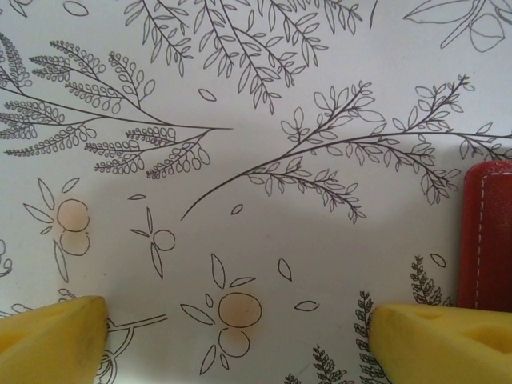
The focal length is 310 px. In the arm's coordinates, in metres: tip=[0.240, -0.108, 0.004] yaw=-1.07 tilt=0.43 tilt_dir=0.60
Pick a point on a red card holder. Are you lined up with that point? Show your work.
Red card holder: at (486, 250)
Spot straight below the gripper: (264, 306)
Offset right in the picture ≈ 0.058 m
Offset up in the picture ≈ 0.018 m
Picture right, in the arm's axes = (cos(yaw), sin(yaw)) = (cos(-1.07), sin(-1.07)) = (0.480, -0.877)
Picture up, in the arm's axes = (-sin(yaw), cos(yaw)) = (0.877, 0.480)
Move = offset right × picture right + offset up × picture up = 0.058 × (0.480, -0.877) + 0.018 × (0.877, 0.480) = (0.044, -0.042) m
New position = tip + move = (0.240, -0.108) + (0.044, -0.042) = (0.284, -0.150) m
Length of the move = √(0.044² + (-0.042)²) = 0.061 m
Lined up (within 0.02 m)? 0.061 ≥ 0.02, so no
